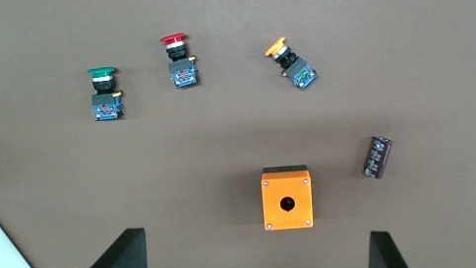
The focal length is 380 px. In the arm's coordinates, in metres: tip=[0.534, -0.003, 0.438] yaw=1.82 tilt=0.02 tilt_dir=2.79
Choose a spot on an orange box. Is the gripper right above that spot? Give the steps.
Orange box: pixel (287, 186)
Spot straight below the gripper: (273, 113)
Error right in the picture ~ 0.020 m
Error up in the picture ~ -0.101 m
Picture right, in the arm's axes = (cos(yaw), sin(yaw)) = (cos(1.82), sin(1.82)) = (-0.247, 0.969)
Picture up, in the arm's axes = (-sin(yaw), cos(yaw)) = (-0.969, -0.247)
Move = error right * picture right + error up * picture up = 0.020 * (-0.247, 0.969) + (-0.101) * (-0.969, -0.247) = (0.093, 0.044) m
New position = tip + move = (0.534, -0.003) + (0.093, 0.044) = (0.627, 0.041) m
Length of the move = sqrt(0.093**2 + 0.044**2) = 0.103 m
Lined up (within 0.02 m)? 0.103 >= 0.02, so no
